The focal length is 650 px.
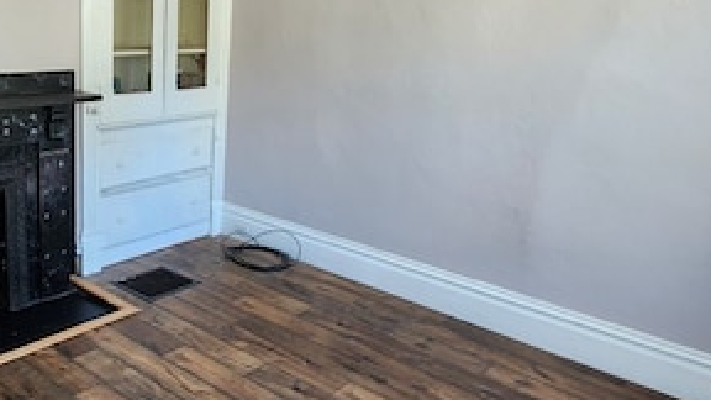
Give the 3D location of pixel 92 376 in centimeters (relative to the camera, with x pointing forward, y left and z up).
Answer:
(250, 105, -71)

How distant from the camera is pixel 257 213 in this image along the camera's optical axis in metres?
4.08

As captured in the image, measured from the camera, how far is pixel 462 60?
10.5 feet

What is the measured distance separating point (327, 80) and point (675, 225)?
66.5 inches

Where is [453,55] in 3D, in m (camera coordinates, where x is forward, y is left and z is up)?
(3.21, -0.43, 0.69)

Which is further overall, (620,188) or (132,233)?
(132,233)

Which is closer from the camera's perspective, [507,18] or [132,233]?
[507,18]

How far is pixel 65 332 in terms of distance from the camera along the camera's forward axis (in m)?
2.78

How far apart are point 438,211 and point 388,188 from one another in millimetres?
279

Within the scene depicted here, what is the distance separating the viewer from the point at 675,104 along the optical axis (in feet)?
9.17

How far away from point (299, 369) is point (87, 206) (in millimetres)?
1447

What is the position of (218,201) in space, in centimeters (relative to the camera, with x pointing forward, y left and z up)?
(417, 91, -1)

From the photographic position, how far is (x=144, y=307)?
311 centimetres

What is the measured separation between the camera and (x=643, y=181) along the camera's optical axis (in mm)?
2921

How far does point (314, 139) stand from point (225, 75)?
75 centimetres

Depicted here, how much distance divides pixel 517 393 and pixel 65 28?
2580 millimetres

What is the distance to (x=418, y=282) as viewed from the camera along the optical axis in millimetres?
3547

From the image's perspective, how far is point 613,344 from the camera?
3.12 meters

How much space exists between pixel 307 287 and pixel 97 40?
5.68 ft

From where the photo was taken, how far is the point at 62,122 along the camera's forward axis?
2.88 meters
